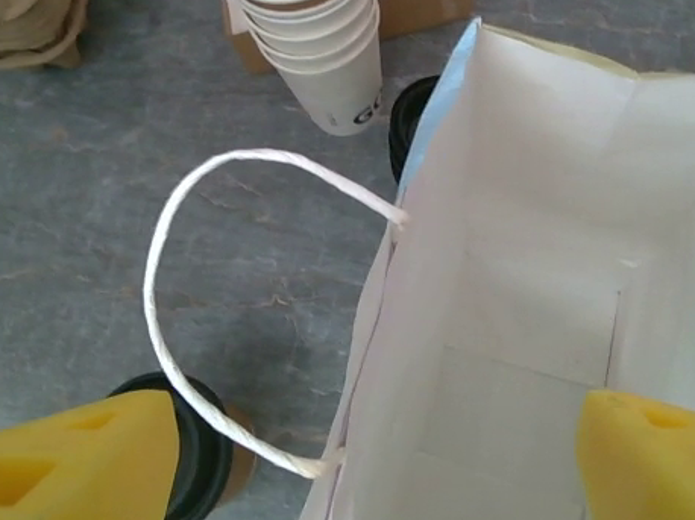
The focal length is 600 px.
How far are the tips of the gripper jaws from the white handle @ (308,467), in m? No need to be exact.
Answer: 0.05 metres
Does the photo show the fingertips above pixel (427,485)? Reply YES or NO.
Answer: YES
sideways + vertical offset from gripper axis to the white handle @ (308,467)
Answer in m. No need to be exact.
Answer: 0.02 metres left and 0.04 metres down
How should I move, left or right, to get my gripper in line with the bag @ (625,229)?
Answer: right
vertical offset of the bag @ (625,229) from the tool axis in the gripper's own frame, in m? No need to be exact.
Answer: 0.08 metres down
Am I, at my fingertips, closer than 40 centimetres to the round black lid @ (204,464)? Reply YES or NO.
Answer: YES
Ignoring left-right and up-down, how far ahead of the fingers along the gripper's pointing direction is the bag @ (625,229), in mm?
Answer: 199 millimetres
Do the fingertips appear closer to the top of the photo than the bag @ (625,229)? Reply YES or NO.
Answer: NO
